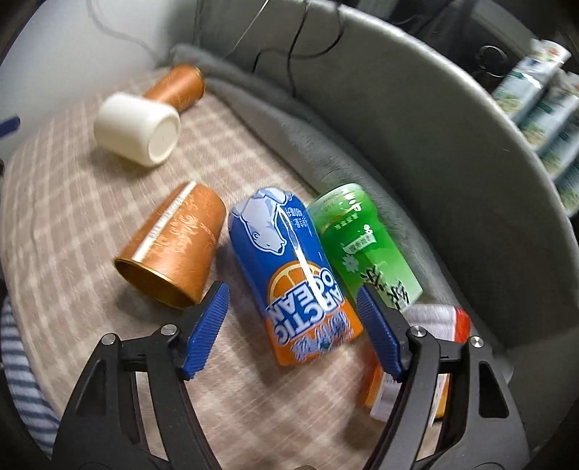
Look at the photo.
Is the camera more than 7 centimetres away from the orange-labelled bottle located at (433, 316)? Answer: yes
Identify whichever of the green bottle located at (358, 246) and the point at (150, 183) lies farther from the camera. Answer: That's the point at (150, 183).
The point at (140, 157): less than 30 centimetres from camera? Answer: yes
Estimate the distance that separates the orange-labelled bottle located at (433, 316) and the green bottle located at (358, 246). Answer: Straight line: 8 centimetres.
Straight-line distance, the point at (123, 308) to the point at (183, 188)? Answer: Close to 12 centimetres.
